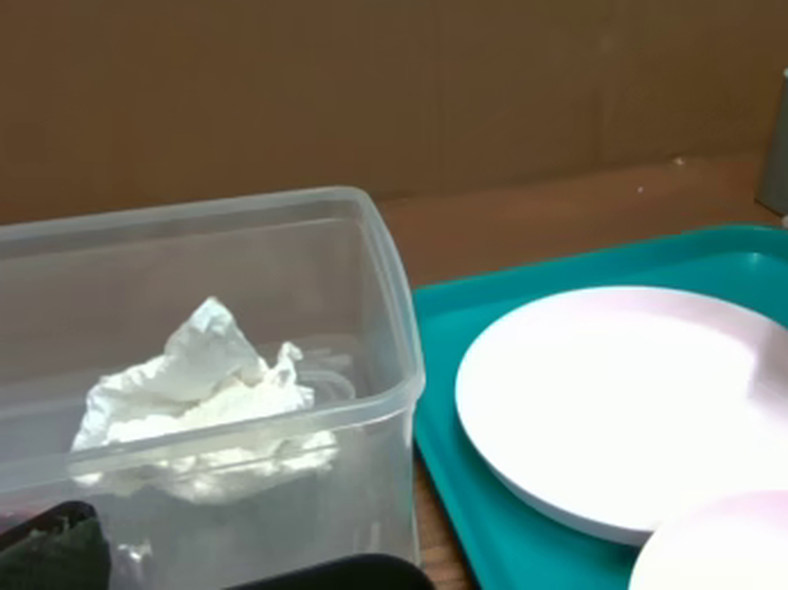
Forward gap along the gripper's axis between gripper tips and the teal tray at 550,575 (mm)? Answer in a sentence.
To be level with the teal tray at 550,575, the gripper must still advance 139 millimetres.
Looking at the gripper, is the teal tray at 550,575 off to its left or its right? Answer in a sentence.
From the hand's current position, the teal tray at 550,575 is to the right.
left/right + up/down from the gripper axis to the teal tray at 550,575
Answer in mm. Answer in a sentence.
In the gripper's own frame, pointing the fingers straight at the teal tray at 550,575 calls for a shift of 34 millimetres right and 158 millimetres down.
